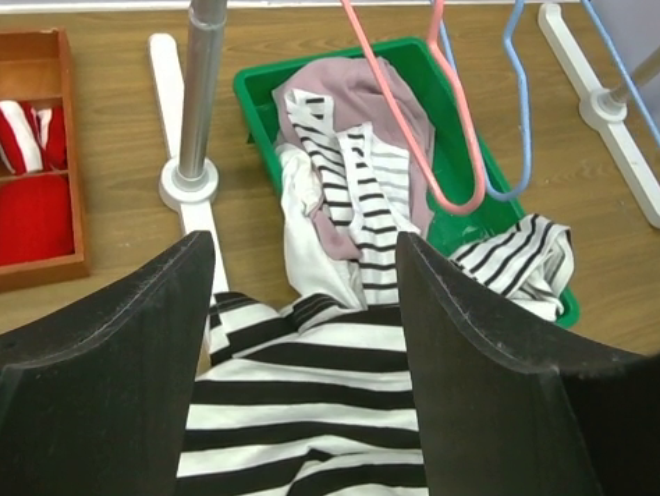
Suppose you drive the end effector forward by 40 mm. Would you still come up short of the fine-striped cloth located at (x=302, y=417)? yep
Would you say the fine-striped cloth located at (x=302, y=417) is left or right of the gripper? Left, judging by the image.
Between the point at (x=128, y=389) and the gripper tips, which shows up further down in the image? The point at (x=128, y=389) is further down in the image.
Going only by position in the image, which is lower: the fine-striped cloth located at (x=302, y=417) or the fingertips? In the image, the fine-striped cloth located at (x=302, y=417) appears lower than the fingertips.
